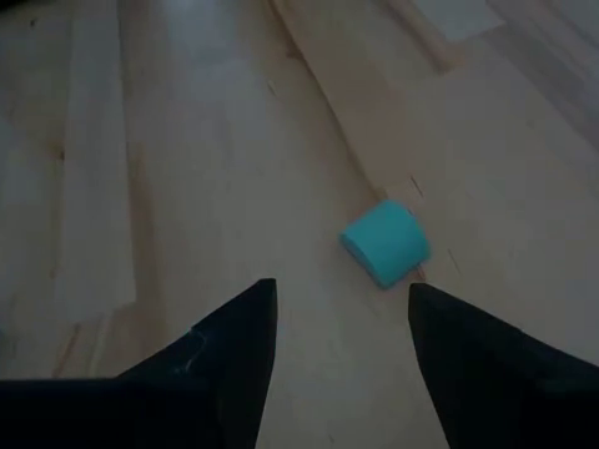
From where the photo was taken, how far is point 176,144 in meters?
0.276

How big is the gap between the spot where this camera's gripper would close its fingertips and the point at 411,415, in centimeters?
8.2

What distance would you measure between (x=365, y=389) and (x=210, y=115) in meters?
0.207

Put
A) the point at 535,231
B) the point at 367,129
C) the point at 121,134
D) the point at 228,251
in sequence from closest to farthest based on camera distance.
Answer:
1. the point at 535,231
2. the point at 228,251
3. the point at 367,129
4. the point at 121,134

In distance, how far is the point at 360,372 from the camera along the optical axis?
0.172m

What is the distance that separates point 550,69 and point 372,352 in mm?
205

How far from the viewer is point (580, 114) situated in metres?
0.219

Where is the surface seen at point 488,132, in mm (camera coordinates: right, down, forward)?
(107, -52, 226)

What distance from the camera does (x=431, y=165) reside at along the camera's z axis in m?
0.222

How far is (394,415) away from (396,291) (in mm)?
54

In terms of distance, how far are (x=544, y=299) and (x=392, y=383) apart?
0.247 ft

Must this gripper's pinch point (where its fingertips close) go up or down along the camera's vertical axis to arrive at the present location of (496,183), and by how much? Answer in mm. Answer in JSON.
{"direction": "up", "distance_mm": 41}

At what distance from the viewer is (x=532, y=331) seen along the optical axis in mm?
166

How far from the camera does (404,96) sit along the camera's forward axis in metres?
0.255

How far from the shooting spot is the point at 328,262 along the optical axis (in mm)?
204

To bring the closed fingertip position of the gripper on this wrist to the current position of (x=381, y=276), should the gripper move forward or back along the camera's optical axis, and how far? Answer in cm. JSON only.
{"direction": "forward", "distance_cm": 7.5}

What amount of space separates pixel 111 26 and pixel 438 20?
0.296 meters

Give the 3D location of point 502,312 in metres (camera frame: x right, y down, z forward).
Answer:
(0.088, 0.038, 0.173)

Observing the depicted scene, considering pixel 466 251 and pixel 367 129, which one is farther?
pixel 367 129

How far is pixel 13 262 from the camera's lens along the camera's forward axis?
0.816ft

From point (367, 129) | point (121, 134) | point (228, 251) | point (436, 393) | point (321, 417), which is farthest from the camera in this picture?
point (121, 134)

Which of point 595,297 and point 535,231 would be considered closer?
point 595,297

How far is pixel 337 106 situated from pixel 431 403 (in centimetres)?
18.3

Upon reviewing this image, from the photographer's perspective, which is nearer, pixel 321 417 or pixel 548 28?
pixel 321 417

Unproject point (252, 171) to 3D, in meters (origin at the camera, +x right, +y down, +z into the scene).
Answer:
(-0.028, -0.032, 0.248)

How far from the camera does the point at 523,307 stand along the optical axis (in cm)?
17.2

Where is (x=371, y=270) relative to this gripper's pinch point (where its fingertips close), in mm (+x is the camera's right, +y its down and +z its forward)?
(20, 2, 80)
